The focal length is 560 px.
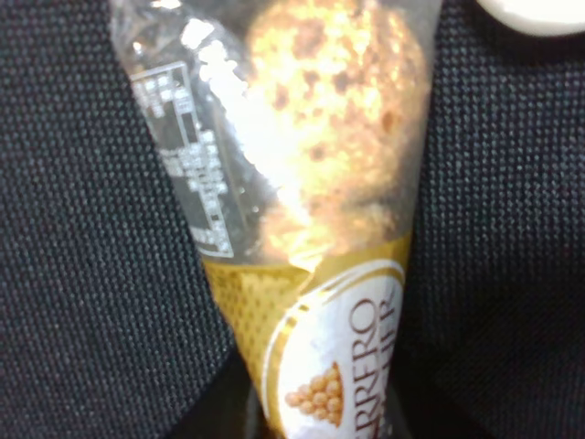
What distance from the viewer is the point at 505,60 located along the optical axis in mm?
107

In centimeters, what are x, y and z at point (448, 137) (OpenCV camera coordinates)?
(3.1, -1.7, 11.2)

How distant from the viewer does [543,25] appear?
0.09 metres

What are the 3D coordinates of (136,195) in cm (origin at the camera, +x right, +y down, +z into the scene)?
(-3.3, -0.5, 11.8)

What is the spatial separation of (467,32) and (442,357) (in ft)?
0.23

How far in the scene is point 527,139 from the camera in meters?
0.11

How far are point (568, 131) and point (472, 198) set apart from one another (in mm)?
22

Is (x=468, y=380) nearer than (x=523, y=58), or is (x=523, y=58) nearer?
(x=523, y=58)

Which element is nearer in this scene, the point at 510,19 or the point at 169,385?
the point at 510,19

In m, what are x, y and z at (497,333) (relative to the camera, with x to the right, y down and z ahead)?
(0.045, 0.025, 0.126)

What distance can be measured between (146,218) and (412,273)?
0.193ft

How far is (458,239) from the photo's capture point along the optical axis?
11.9 centimetres

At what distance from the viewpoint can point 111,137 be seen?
0.374ft

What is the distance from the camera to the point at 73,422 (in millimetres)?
137

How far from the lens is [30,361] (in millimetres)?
132

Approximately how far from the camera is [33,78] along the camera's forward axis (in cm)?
11.1

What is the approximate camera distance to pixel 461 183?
11.5 cm

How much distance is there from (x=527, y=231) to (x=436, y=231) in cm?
1.9
